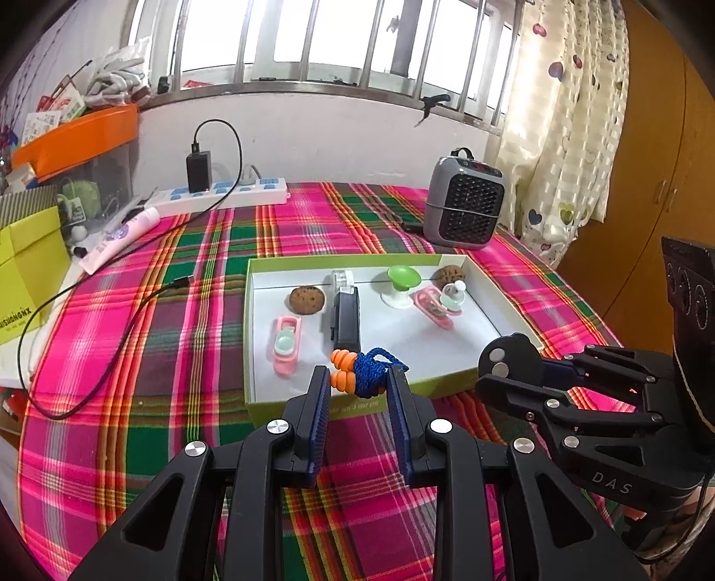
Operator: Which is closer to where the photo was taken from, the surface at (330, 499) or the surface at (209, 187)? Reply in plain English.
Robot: Pretty sure it's the surface at (330, 499).
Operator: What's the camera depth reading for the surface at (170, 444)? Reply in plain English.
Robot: It's about 13.4 cm away.
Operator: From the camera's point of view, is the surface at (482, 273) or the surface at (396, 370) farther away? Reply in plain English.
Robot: I'd go with the surface at (482, 273).
